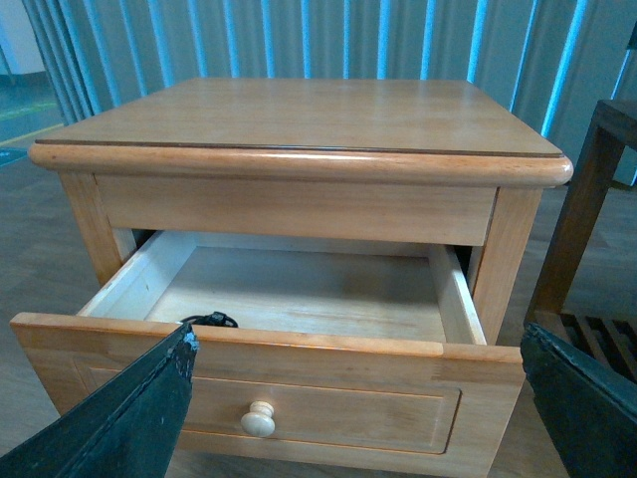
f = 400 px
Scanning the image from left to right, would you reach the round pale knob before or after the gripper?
Before.
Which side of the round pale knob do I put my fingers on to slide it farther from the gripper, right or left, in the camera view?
Right.
